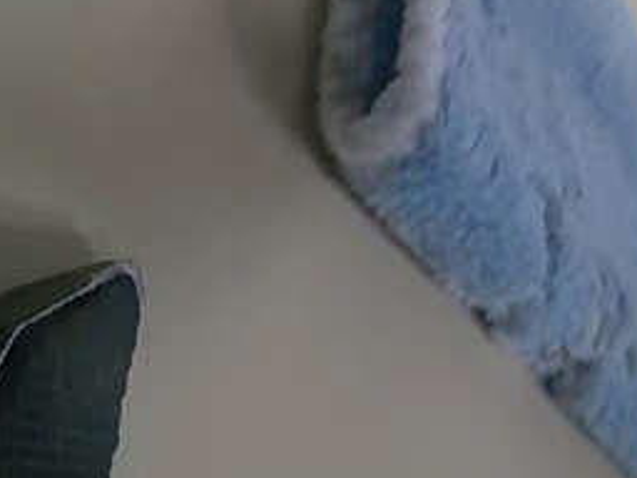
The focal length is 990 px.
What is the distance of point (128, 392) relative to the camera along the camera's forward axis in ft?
0.317

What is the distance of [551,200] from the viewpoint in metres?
0.172

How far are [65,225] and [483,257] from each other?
7.8cm

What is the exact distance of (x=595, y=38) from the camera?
21.0cm

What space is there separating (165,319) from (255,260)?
0.053 feet

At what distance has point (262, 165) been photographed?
4.63 inches

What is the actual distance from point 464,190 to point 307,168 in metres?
0.029

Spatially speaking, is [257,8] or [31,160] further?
[257,8]

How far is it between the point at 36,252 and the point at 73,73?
18mm

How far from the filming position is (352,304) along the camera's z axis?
130 millimetres

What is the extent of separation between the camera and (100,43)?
0.326 ft

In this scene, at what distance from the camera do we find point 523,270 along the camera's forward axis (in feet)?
0.528

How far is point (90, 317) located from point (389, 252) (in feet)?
0.202

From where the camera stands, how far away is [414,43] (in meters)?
0.127

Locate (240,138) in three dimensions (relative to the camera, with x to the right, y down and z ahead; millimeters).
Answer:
(-9, -12, 115)

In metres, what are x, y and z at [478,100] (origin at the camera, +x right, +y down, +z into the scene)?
(0.024, -0.021, 0.145)

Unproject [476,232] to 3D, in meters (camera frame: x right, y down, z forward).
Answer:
(0.024, -0.001, 0.149)

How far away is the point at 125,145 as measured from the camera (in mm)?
101
